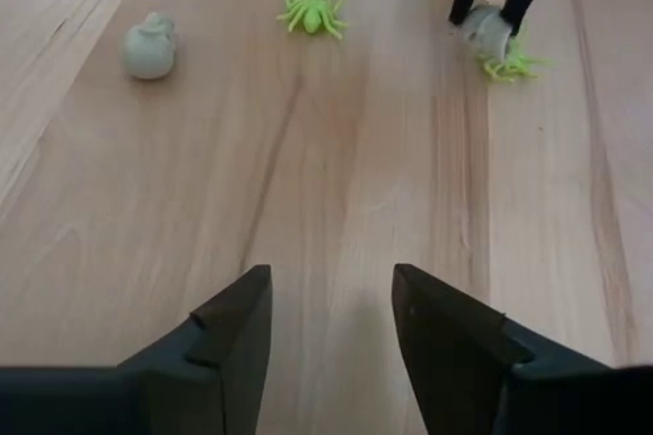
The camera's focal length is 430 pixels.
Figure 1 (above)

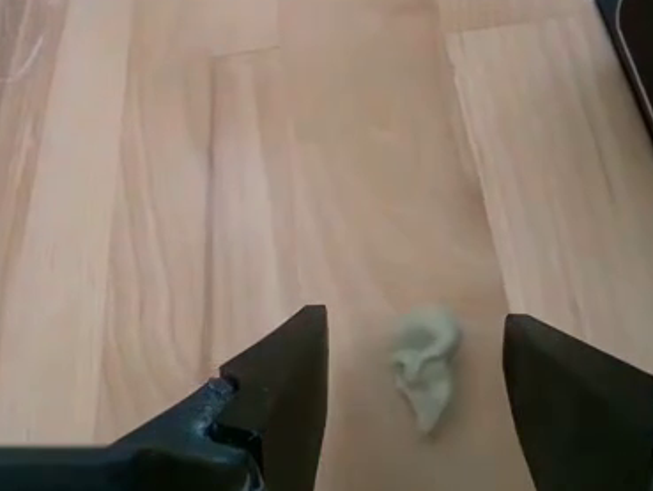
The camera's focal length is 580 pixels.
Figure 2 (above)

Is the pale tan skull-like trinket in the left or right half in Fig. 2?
right
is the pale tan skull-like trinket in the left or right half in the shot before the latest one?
left
